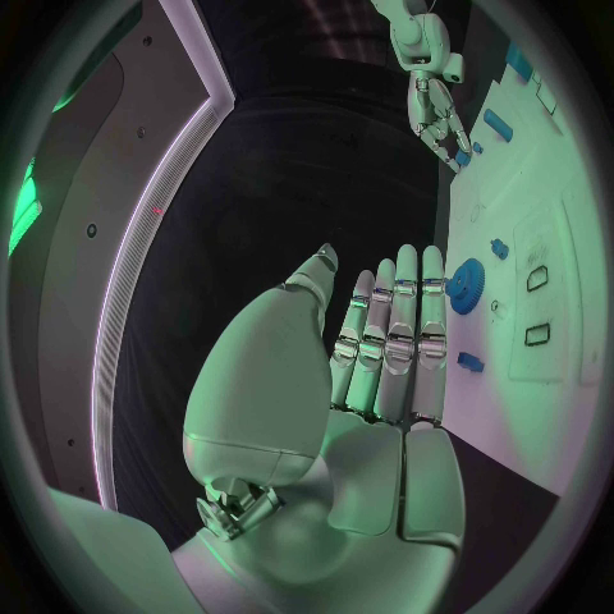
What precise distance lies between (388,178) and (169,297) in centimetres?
110.9

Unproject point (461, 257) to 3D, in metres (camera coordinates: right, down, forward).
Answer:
(0.232, -0.061, 0.205)

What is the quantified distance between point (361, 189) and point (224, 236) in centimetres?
59.8

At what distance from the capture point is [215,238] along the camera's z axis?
2.332 feet

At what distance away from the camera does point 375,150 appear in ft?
2.100

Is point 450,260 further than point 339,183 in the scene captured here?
No

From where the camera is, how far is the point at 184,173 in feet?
2.958

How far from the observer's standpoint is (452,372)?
16.6 cm

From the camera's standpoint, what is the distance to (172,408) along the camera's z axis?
0.598m

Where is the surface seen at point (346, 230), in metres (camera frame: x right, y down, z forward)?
(0.131, -0.221, 0.603)

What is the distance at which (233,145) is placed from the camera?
83.3cm

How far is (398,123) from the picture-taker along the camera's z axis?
0.652m

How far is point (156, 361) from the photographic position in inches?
25.79

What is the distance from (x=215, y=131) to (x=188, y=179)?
39.8cm

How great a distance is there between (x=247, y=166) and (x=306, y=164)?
31.8 centimetres

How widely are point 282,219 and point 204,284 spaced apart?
15.78 inches

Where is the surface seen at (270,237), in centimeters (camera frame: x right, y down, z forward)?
(-15.2, -21.9, 65.4)

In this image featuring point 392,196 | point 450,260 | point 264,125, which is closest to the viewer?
point 450,260

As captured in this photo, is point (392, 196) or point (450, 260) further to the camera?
point (392, 196)

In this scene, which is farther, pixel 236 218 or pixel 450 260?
pixel 236 218

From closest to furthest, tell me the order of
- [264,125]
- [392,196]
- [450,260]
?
[450,260]
[392,196]
[264,125]

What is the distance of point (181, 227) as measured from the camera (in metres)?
0.788

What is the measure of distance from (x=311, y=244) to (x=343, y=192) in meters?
0.223
